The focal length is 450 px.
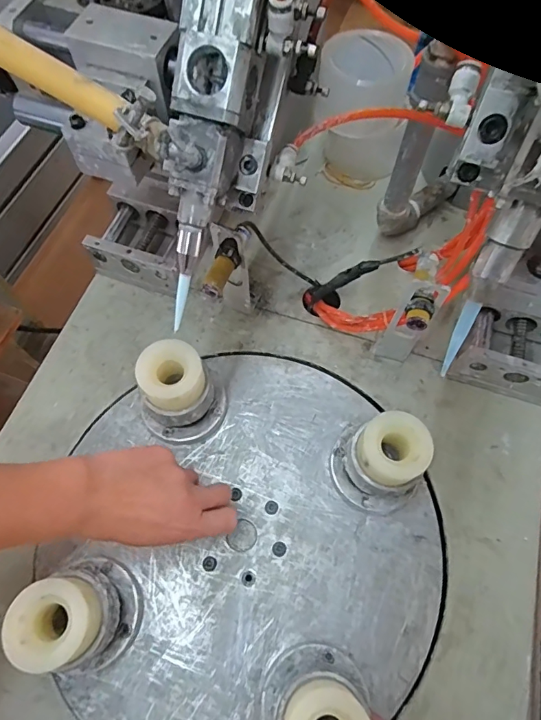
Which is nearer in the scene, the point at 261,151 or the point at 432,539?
the point at 261,151

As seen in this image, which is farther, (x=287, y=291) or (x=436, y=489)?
(x=287, y=291)

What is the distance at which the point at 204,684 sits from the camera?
0.35m

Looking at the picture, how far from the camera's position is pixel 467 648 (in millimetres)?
364

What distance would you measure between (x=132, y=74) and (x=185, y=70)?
0.11 m

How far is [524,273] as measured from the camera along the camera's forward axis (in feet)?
1.43

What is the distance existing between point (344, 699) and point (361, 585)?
0.367 ft

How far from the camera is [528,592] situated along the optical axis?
0.38 metres

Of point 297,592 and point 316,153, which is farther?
point 316,153

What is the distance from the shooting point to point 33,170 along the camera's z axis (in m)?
0.56

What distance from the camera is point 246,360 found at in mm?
470

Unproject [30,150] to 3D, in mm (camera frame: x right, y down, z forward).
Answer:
(-288, -252, 545)

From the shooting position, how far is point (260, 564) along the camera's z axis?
1.275ft

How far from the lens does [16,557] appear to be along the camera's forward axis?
386mm

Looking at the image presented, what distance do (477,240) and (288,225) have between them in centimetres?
22.4

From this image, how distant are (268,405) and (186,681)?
0.770ft

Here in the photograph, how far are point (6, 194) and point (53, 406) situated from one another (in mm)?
278

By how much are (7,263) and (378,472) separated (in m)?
0.53

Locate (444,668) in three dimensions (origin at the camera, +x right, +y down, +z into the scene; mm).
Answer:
(137, 242, 356)

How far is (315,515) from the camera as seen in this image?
0.41 metres

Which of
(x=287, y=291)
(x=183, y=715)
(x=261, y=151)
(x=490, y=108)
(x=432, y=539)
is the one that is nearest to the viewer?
(x=490, y=108)

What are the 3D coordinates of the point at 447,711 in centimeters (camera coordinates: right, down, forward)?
(13.5, 26.8, 34.5)

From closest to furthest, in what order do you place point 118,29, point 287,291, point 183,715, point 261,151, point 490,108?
point 490,108
point 261,151
point 118,29
point 183,715
point 287,291
